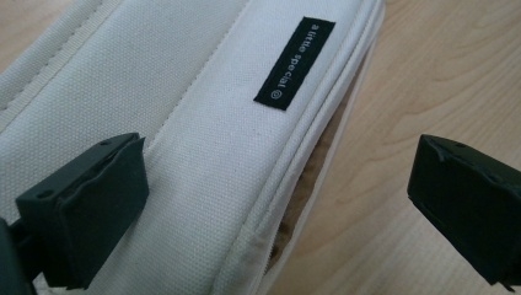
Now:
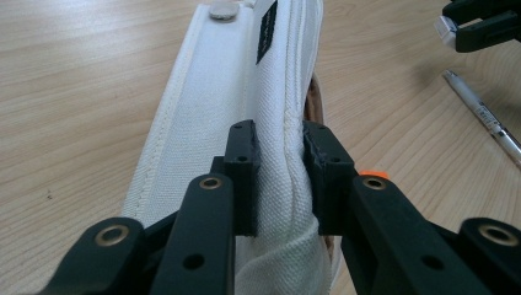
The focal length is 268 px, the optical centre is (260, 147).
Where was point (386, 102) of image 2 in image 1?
out of view
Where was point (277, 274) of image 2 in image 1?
out of view
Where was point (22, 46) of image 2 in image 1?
out of view
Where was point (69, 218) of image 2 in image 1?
out of view
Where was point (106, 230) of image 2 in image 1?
on the gripper
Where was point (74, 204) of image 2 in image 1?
out of view
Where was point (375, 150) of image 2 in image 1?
out of view
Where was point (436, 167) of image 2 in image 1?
out of view
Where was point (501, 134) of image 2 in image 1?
out of view
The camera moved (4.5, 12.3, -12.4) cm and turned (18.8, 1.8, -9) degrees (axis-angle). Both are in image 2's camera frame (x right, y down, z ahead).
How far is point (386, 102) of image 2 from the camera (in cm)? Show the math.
In image 1: out of view, so can't triangulate
Depth ≈ 26.0 cm
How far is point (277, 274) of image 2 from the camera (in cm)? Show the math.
In image 1: out of view, so can't triangulate
Depth ≈ 8.3 cm
